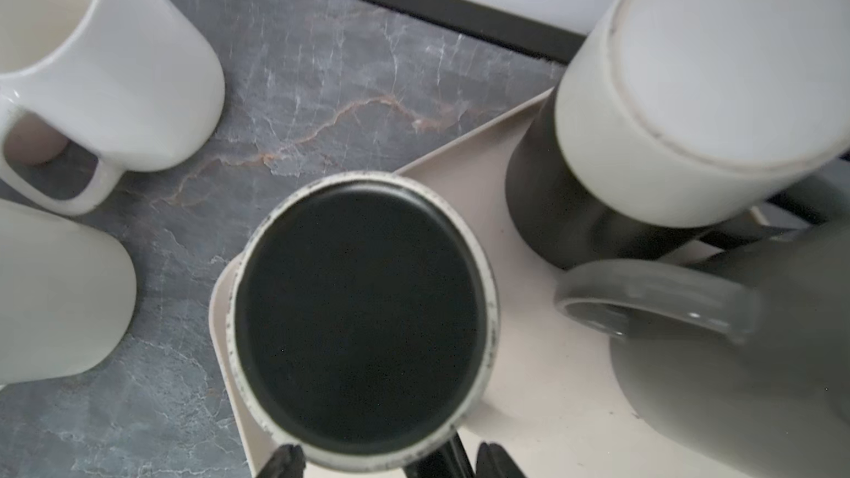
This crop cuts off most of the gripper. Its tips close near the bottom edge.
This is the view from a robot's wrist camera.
Q: Is 6 centimeters more than the distance from the fingertips to the beige tray at <559, 467>?
A: no
Q: What forward advance puts the fingertips level with the mug at <358, 318>? Use cm.
A: around 2.4 centimeters
Q: Which side of the fingers is the mug at <358, 318> on, and how far over? Use cm.
A: 0.7 centimeters to the left
